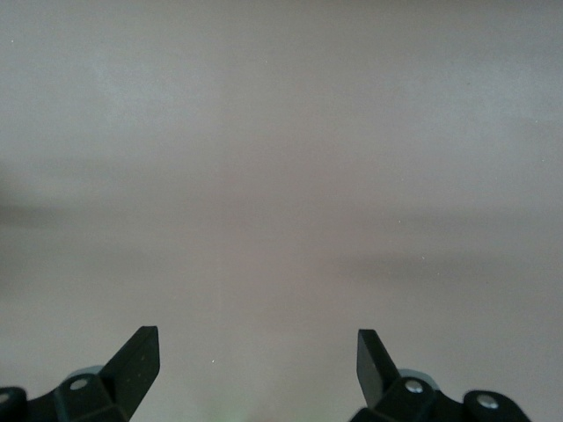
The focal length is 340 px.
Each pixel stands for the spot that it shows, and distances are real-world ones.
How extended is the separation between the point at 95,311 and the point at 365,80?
2.015ft

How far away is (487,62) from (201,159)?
473 mm

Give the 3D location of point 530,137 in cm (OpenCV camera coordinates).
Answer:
(39.6, -12.0, 54.0)

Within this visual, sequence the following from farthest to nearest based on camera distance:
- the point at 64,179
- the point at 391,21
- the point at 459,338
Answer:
the point at 459,338, the point at 64,179, the point at 391,21

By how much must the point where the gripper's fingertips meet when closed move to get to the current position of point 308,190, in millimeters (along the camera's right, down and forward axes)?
(51, -96, 399)

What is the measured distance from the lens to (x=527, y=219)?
566mm

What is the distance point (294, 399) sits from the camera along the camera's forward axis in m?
0.644

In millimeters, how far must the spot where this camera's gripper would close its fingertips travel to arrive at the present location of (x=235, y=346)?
503

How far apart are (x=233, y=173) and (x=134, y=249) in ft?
0.724

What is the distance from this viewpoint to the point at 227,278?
0.597 m

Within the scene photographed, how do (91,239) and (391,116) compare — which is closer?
(391,116)

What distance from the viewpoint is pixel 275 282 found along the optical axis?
59.7cm

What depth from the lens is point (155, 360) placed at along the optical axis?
0.494 feet

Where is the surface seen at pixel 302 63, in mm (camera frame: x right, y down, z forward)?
(28, -229, 523)

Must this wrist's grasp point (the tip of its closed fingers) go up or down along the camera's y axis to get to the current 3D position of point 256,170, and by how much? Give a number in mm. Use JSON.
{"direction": "up", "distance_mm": 127}

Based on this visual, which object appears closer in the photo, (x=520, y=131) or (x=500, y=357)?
(x=520, y=131)

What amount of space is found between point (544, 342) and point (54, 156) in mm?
912

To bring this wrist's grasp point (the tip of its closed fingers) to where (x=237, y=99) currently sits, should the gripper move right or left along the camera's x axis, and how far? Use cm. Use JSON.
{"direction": "left", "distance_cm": 6.1}

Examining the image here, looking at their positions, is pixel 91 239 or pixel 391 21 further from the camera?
pixel 91 239

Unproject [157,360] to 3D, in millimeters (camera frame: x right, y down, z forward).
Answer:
(-60, 69, 159)

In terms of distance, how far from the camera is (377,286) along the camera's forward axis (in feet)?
1.951

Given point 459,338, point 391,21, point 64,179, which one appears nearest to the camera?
point 391,21

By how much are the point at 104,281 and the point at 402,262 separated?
526mm

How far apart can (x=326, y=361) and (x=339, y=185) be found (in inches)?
12.86

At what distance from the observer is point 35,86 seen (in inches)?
21.12

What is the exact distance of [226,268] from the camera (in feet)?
1.948

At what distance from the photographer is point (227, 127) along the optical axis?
1.788 ft
